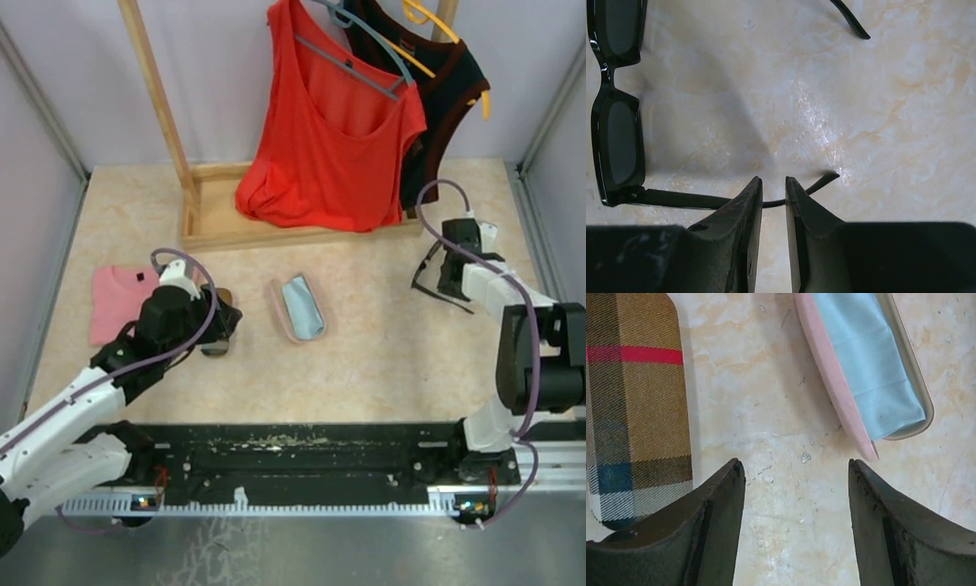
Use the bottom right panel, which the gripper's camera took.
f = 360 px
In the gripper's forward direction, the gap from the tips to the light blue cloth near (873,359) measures 163 mm.
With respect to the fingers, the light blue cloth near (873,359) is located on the right.
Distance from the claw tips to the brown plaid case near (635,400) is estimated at 118 mm.
